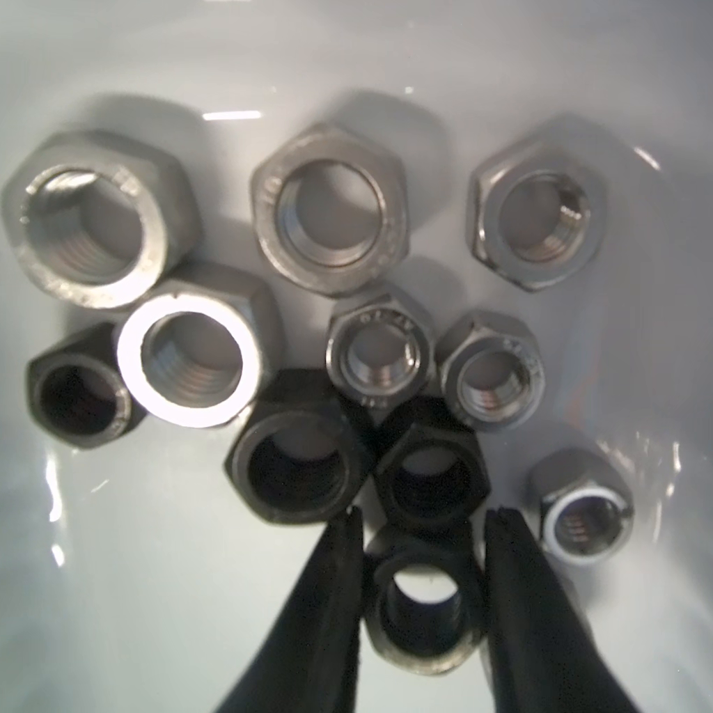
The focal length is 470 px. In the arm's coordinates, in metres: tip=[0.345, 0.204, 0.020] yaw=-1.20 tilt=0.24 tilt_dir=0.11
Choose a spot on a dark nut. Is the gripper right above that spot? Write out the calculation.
Dark nut: at (422, 654)
Going straight down, the gripper lands at: (407, 558)
Offset right in the picture ~ 0.002 m
Offset up in the picture ~ -0.004 m
Picture right, in the arm's axes = (cos(yaw), sin(yaw)) = (cos(-1.20), sin(-1.20)) = (0.362, -0.932)
Picture up, in the arm's axes = (-sin(yaw), cos(yaw)) = (0.932, 0.362)
Move = offset right * picture right + offset up * picture up = 0.002 * (0.362, -0.932) + (-0.004) * (0.932, 0.362) = (-0.003, -0.003) m
New position = tip + move = (0.345, 0.204) + (-0.003, -0.003) = (0.342, 0.201) m
Length of the move = sqrt((-0.003)**2 + (-0.003)**2) = 0.004 m
Lined up (within 0.02 m)? 0.004 < 0.02, so yes
